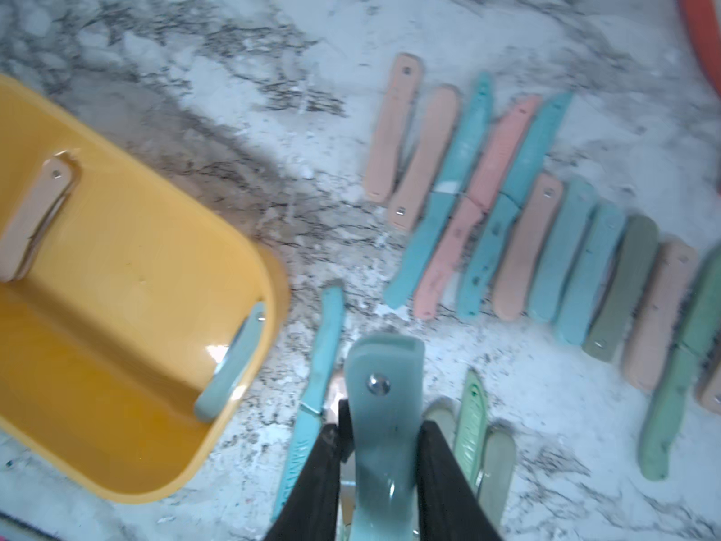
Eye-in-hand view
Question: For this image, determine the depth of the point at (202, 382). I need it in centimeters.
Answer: Close to 23.6 centimeters.

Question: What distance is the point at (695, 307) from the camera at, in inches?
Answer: That's 8.0 inches.

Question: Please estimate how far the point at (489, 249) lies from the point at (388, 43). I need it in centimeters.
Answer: Close to 16.1 centimeters.

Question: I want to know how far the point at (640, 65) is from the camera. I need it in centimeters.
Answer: Depth: 21.3 centimeters.

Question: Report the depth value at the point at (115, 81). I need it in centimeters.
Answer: I'd estimate 24.1 centimeters.

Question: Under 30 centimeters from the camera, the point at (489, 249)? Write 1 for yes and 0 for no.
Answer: 1

